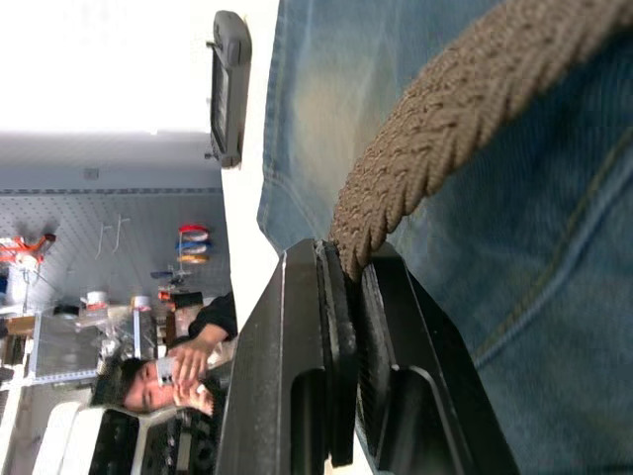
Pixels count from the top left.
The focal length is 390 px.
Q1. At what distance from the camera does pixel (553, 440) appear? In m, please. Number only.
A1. 0.098

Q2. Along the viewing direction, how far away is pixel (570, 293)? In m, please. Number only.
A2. 0.093

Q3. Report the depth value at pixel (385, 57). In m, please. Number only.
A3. 0.185

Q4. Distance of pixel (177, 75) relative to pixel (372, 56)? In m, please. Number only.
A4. 0.653

